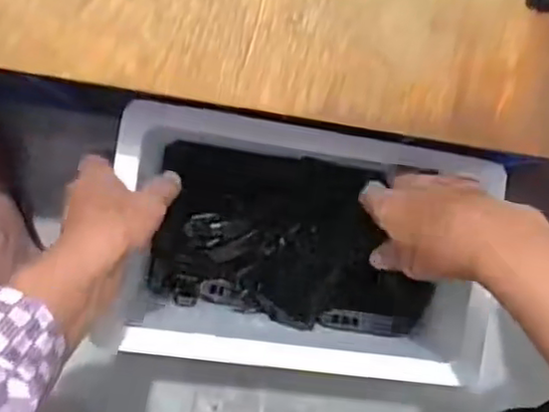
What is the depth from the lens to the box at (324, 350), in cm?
59.0
